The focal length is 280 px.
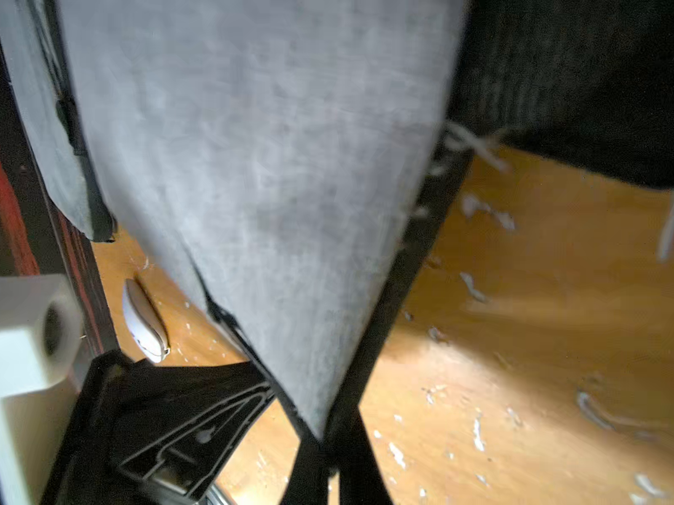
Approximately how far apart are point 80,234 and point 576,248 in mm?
767

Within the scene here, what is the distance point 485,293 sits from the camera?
0.092 metres

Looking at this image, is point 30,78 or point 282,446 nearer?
point 282,446

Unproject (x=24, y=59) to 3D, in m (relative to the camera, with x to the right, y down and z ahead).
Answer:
(-0.375, -0.216, 0.319)

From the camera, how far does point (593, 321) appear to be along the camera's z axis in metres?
0.078

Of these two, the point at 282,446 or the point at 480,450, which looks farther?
the point at 282,446

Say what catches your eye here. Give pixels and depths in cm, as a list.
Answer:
- white mouse [145, 323]: 31.4 cm

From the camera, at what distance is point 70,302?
0.105 m

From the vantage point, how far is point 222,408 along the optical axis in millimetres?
144

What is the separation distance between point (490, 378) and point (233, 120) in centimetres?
10.7

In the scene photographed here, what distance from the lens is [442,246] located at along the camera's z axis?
3.77 inches

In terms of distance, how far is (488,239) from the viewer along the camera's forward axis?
8.8 cm

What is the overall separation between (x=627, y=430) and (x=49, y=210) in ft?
2.581

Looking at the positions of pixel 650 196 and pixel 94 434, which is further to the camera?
pixel 94 434

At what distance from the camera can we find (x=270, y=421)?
197 millimetres

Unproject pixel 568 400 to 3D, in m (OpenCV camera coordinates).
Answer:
(0.067, 0.040, 0.086)

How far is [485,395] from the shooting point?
99 millimetres
